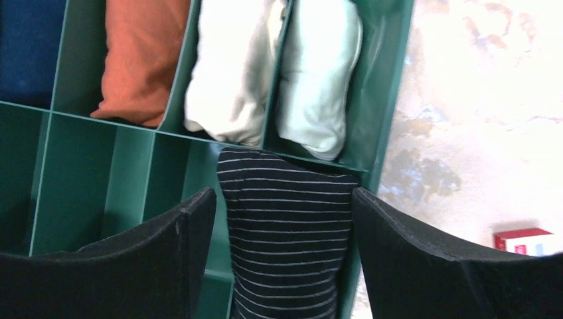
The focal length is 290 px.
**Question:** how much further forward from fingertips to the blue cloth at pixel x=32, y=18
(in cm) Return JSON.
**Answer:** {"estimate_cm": 8.8}

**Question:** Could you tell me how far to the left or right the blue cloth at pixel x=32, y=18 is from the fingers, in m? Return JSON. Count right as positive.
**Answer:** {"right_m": -0.146}

